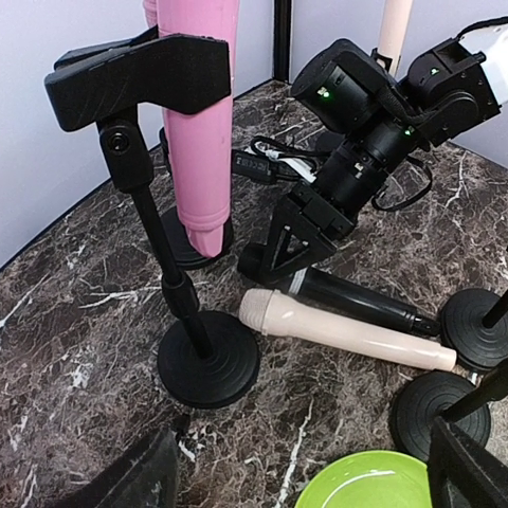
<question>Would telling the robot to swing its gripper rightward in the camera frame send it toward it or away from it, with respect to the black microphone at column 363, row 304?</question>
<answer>toward it</answer>
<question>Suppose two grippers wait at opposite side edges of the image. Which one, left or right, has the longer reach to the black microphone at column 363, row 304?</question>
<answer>left</answer>
